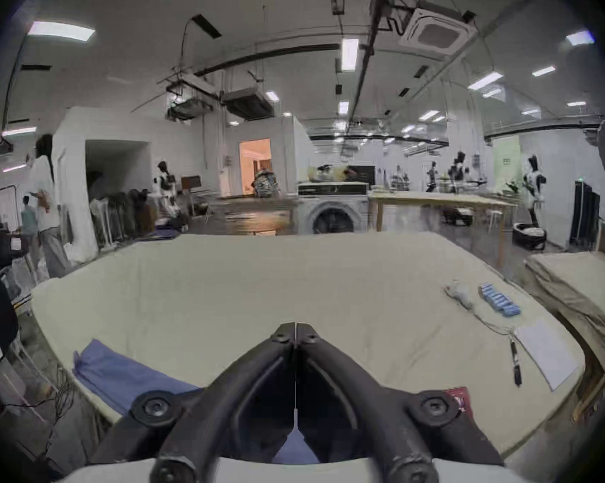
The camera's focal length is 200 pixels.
pixel (236,166) range from camera: 21.2 ft
depth at pixel (372,194): 5.3 ft
point-to-point distance pixel (285,177)–pixel (372,194): 17.1 ft
deeper object, pixel (256,116) vs pixel (405,249): Pixel (256,116)
depth at pixel (200,349): 1.2 ft
